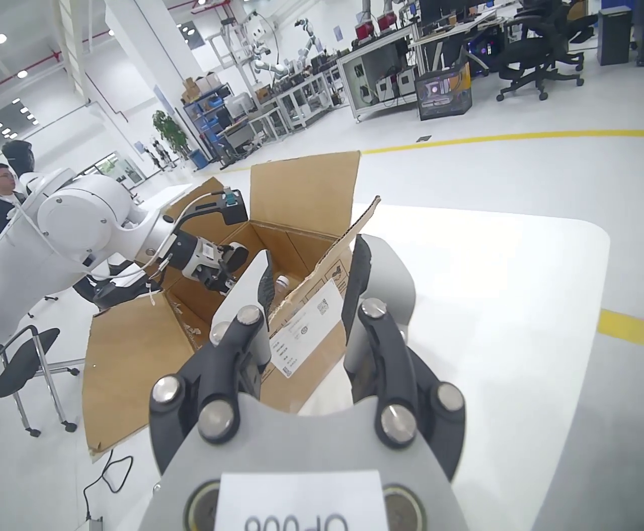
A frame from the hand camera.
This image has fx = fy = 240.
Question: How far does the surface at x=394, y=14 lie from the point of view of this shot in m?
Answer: 2.98

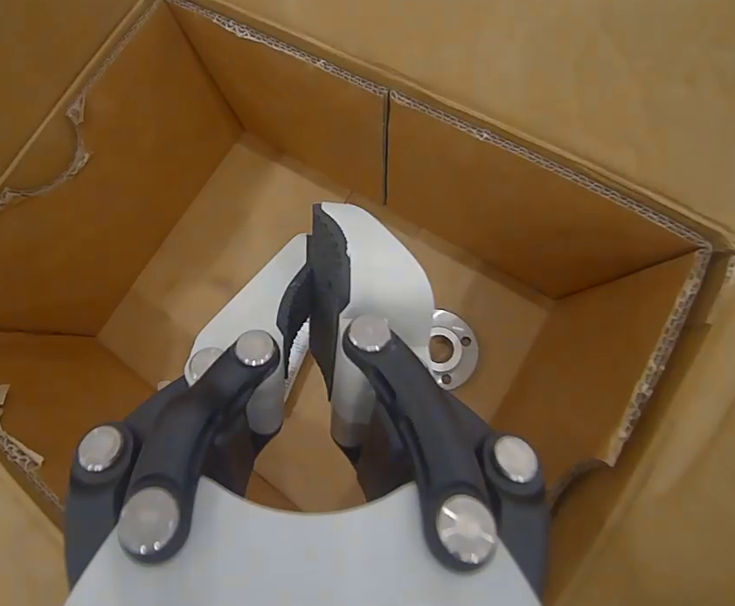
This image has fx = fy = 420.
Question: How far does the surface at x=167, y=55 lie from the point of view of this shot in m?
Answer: 0.23

